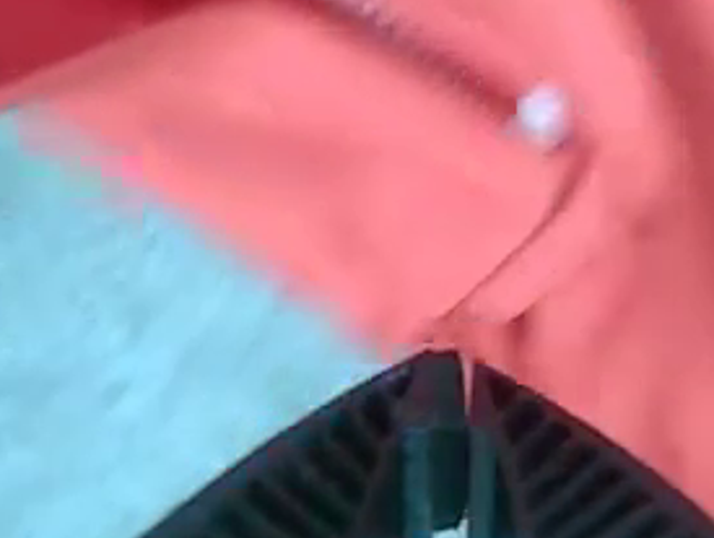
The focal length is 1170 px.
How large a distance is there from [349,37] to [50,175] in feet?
0.18

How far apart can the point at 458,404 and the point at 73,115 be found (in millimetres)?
76

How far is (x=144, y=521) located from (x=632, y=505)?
0.421 ft

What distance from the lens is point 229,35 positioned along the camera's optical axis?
0.16 meters

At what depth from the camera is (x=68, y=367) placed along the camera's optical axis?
0.20 meters

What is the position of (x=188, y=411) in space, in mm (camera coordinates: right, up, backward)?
(-27, -23, -203)

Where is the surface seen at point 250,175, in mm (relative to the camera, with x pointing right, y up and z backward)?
(-15, 13, -167)

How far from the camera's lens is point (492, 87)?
6.22 inches

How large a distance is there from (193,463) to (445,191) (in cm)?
7.3

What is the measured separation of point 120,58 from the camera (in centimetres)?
16.1

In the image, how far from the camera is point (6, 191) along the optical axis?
18.8 centimetres

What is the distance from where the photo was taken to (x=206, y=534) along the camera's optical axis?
10.3cm

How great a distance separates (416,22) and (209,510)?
75 mm

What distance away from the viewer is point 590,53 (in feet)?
0.50

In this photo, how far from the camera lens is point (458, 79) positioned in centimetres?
15.8

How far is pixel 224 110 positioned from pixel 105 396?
2.48 inches

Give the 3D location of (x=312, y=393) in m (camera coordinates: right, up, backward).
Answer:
(-0.007, -0.020, -0.198)

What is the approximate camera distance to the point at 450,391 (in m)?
0.13
